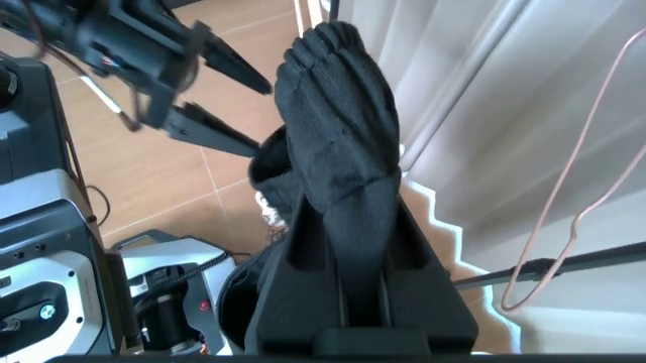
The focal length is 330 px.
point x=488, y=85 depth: 0.86 m
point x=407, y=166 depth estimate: 1.39 m
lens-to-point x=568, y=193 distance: 0.77 m
